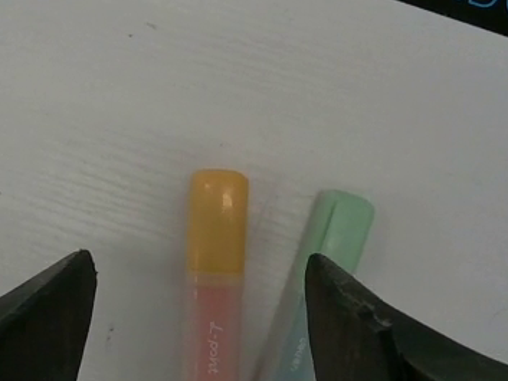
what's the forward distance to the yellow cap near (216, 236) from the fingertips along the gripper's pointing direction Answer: 50 millimetres
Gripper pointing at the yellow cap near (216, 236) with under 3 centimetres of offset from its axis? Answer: no
